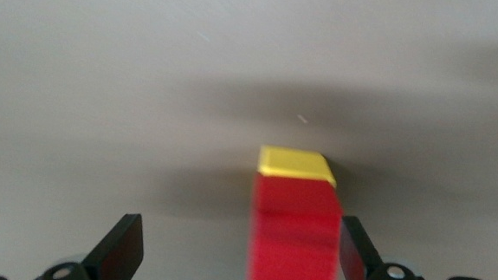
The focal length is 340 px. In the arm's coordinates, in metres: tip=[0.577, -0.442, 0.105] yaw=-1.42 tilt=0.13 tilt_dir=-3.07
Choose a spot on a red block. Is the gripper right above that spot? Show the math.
Red block: pixel (296, 218)
Spot straight below the gripper: (252, 142)
Error right in the picture ≈ 0.028 m
Error up in the picture ≈ -0.008 m
Picture right, in the arm's axes = (cos(yaw), sin(yaw)) = (cos(-1.42), sin(-1.42)) = (0.150, -0.989)
Picture up, in the arm's axes = (-sin(yaw), cos(yaw)) = (0.989, 0.150)
Move = error right * picture right + error up * picture up = 0.028 * (0.150, -0.989) + (-0.008) * (0.989, 0.150) = (-0.004, -0.029) m
Goal = tip + move = (0.577, -0.442) + (-0.004, -0.029) = (0.573, -0.471) m
Length of the move = sqrt((-0.004)^2 + (-0.029)^2) = 0.029 m
Lined up (within 0.02 m)? 0.029 >= 0.02, so no
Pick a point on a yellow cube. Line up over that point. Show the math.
Yellow cube: pixel (281, 161)
Spot straight below the gripper: (252, 142)
Error right in the picture ≈ 0.023 m
Error up in the picture ≈ -0.004 m
Picture right, in the arm's axes = (cos(yaw), sin(yaw)) = (cos(-1.42), sin(-1.42)) = (0.150, -0.989)
Picture up, in the arm's axes = (-sin(yaw), cos(yaw)) = (0.989, 0.150)
Move = error right * picture right + error up * picture up = 0.023 * (0.150, -0.989) + (-0.004) * (0.989, 0.150) = (-0.001, -0.023) m
Goal = tip + move = (0.577, -0.442) + (-0.001, -0.023) = (0.576, -0.465) m
Length of the move = sqrt((-0.001)^2 + (-0.023)^2) = 0.023 m
Lined up before the move (within 0.02 m)? 0.023 >= 0.02, so no
